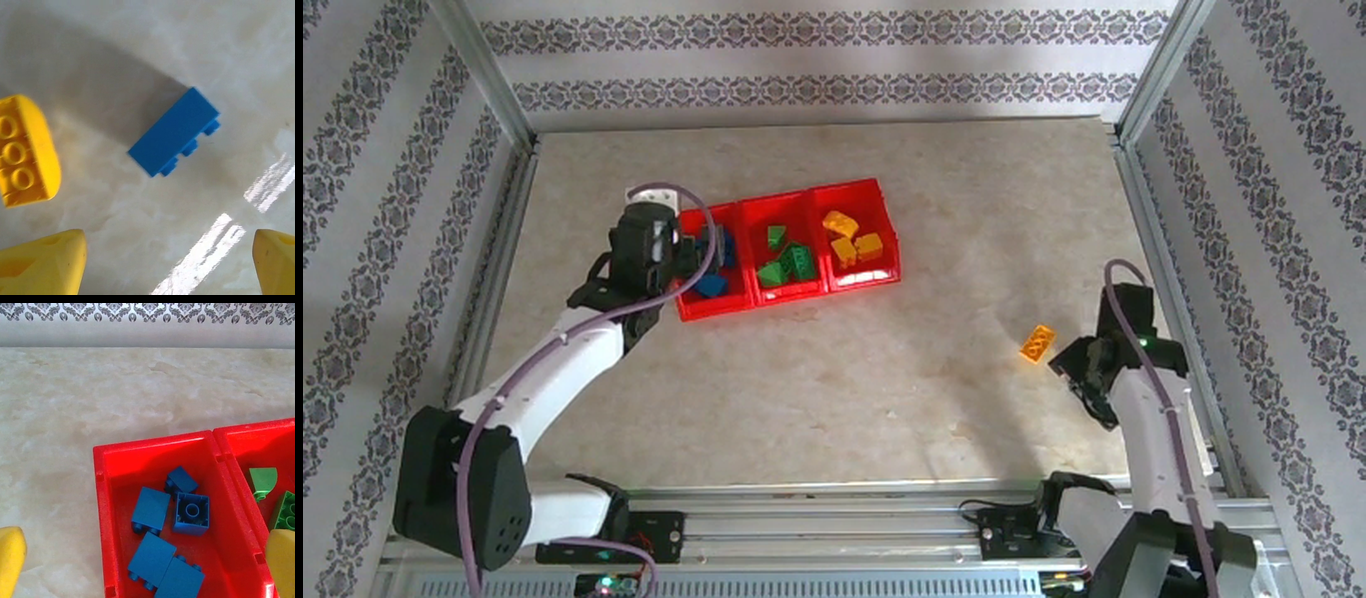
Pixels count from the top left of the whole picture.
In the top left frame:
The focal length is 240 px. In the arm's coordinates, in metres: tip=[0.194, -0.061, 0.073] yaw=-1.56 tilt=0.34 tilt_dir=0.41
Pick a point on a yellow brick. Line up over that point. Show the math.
Yellow brick: at (18, 150)
Going straight down, the gripper lands at: (183, 190)
Gap right in the picture: about -0.099 m
Gap up in the picture: about 0.028 m
Picture right, in the arm's axes = (cos(yaw), sin(yaw)) = (cos(-1.56), sin(-1.56)) = (0.011, -1.000)
Picture up, in the arm's axes = (-sin(yaw), cos(yaw)) = (1.000, 0.011)
Move = gap right * picture right + gap up * picture up = -0.099 * (0.011, -1.000) + 0.028 * (1.000, 0.011) = (0.027, 0.099) m
Target = tip + move = (0.194, -0.061) + (0.027, 0.099) = (0.221, 0.038) m
Length of the move = sqrt(0.027^2 + 0.099^2) = 0.103 m
Lined up to begin with (within 0.02 m)? 0.103 >= 0.02, so no
